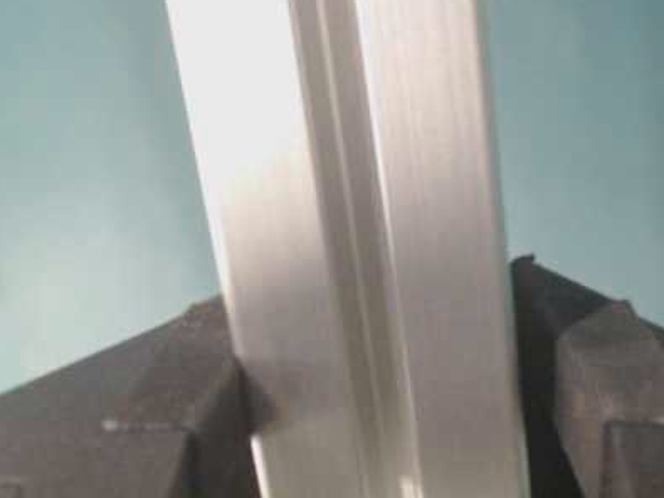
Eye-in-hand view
the surface at [323, 465] observed depth (centimeters): 12.2
range the surface at [21, 197] to the surface at [71, 68] (centimeters): 4.8
nearer item, the surface at [239, 123] vs the surface at [21, 197]: surface at [239, 123]
true distance the surface at [239, 123] to the surface at [323, 465] (centimeters): 3.9
the surface at [71, 68] distance to camera (centimeters): 34.7
camera depth of the surface at [27, 4] (centimeters): 34.1
